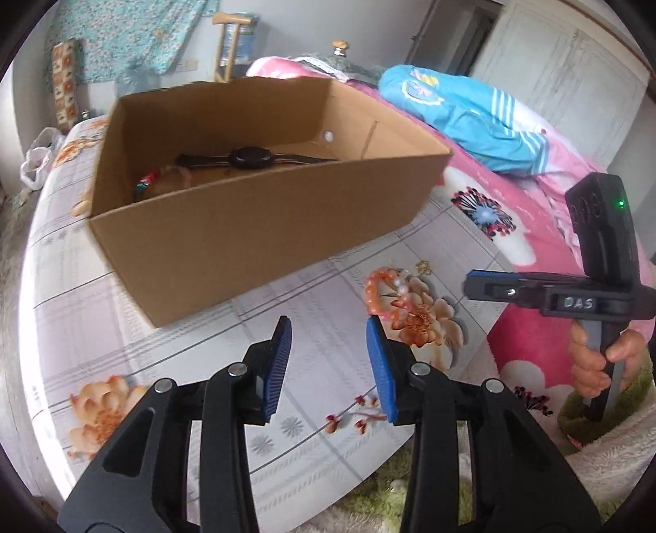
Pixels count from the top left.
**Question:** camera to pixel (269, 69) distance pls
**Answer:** 59.3 centimeters

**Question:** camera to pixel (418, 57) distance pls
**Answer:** 195.7 centimeters

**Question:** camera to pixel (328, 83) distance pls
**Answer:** 30.2 centimeters

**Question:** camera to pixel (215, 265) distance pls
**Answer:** 14.8 centimeters

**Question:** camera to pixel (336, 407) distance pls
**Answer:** 16.6 centimeters

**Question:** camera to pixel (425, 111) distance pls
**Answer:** 57.4 centimeters

